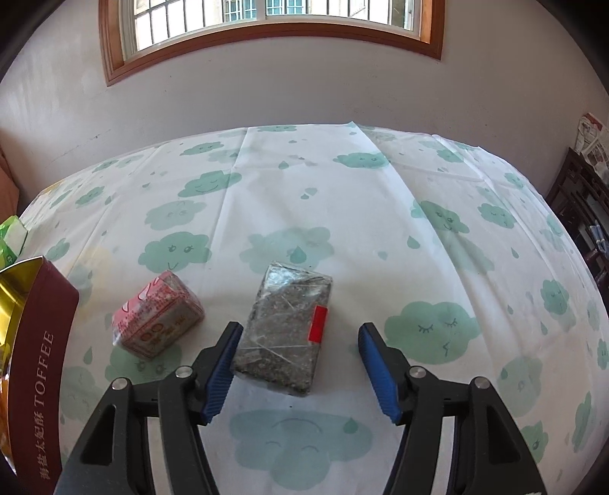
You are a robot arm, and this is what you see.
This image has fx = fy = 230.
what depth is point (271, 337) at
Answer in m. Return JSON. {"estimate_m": 0.099}
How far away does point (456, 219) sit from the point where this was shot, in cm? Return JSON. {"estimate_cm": 19.1}
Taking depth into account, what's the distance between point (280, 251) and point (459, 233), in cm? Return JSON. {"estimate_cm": 16.3}
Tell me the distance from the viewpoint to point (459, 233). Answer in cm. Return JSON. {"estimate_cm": 17.9}
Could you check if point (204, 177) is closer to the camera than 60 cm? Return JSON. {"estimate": true}
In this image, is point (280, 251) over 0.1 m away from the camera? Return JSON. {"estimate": true}
